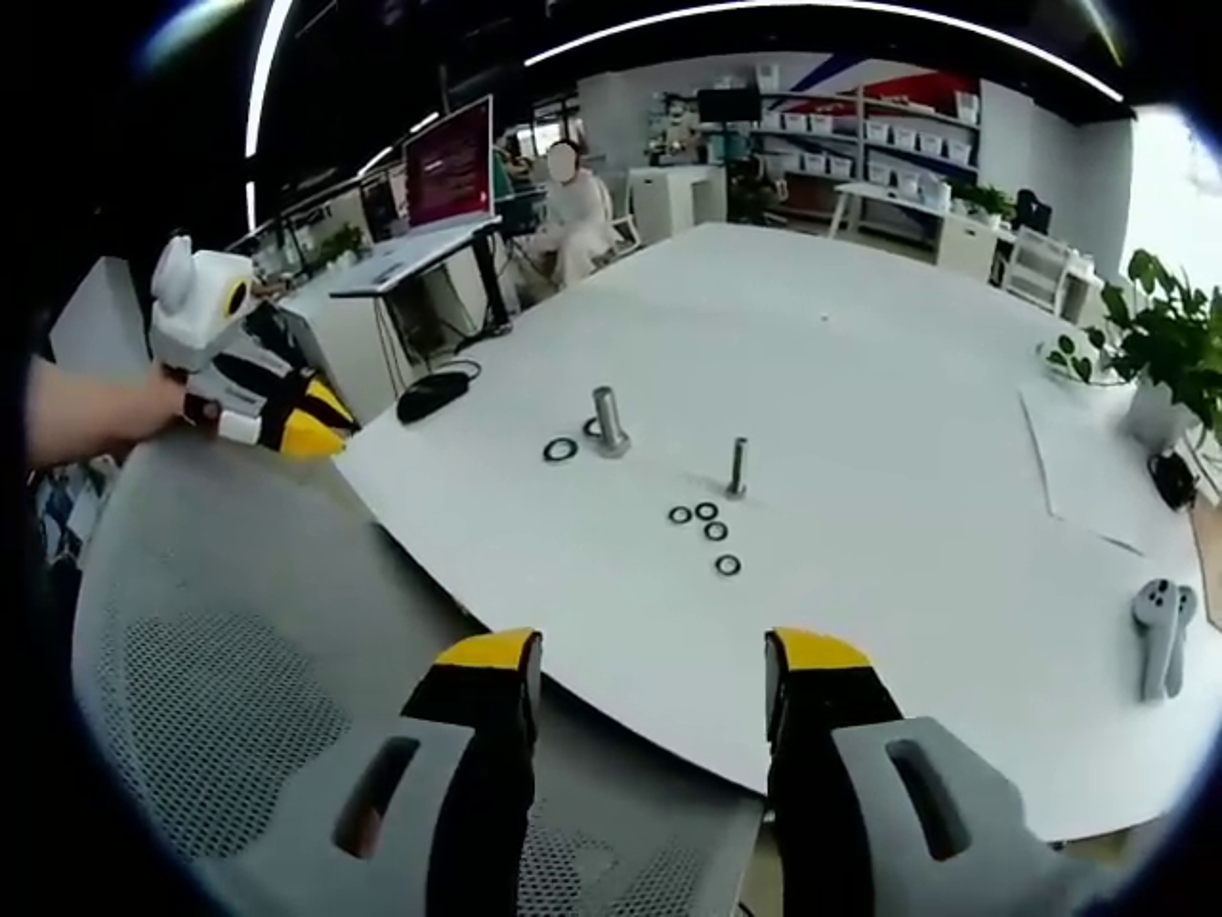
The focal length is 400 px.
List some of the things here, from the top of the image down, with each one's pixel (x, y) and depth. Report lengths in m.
computer monitor: [449, 167]; 0.582 m
black computer mouse: [432, 392]; 0.491 m

